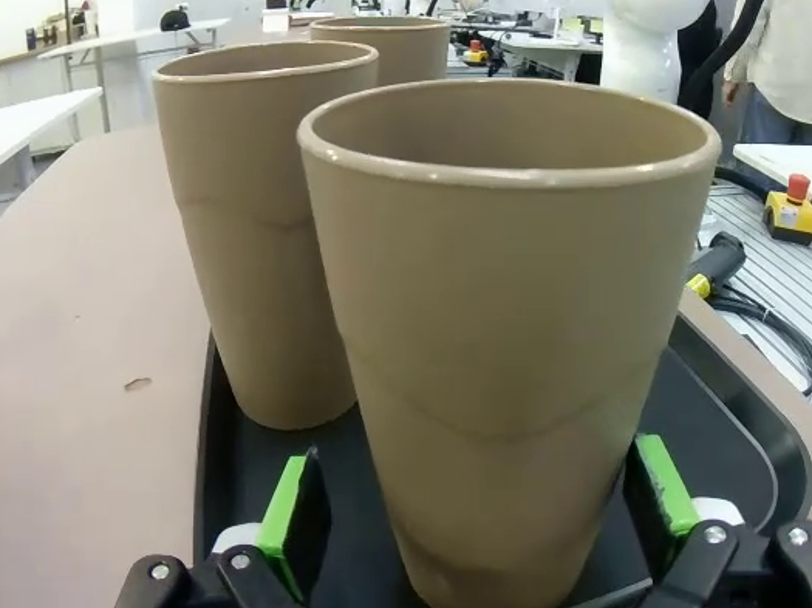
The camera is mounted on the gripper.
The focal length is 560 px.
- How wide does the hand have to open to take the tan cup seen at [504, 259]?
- 67 mm, roughly.
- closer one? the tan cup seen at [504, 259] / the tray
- The tan cup is closer.
